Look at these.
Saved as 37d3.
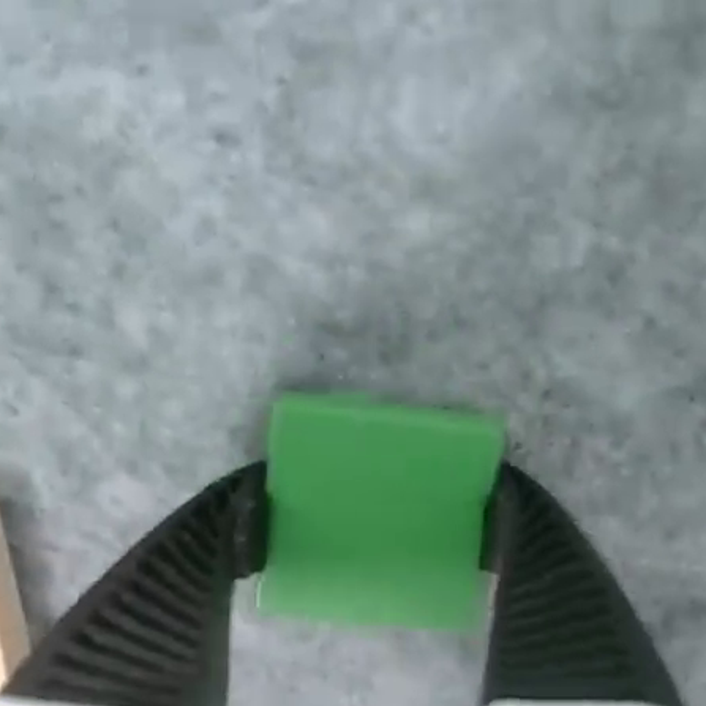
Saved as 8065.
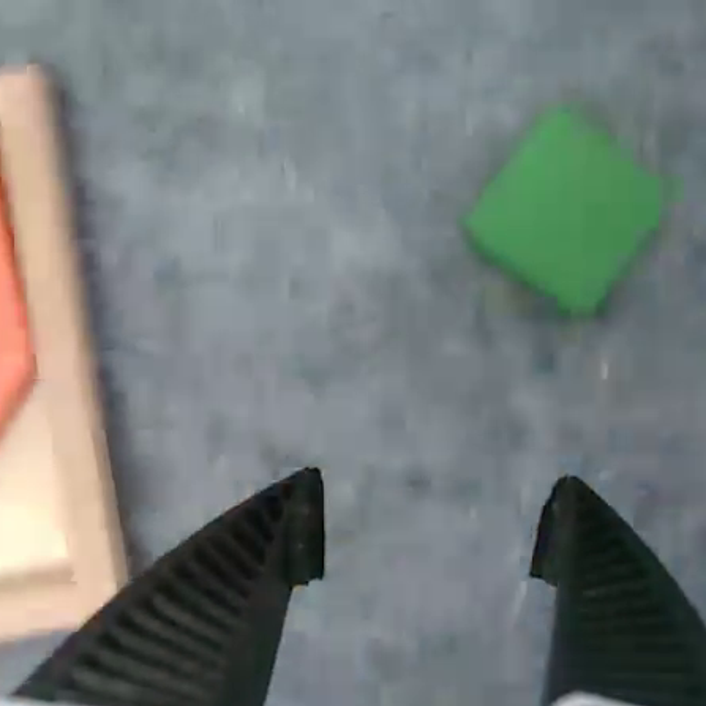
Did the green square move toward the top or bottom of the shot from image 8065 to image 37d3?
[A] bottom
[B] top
A
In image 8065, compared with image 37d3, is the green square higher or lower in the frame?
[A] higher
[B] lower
A
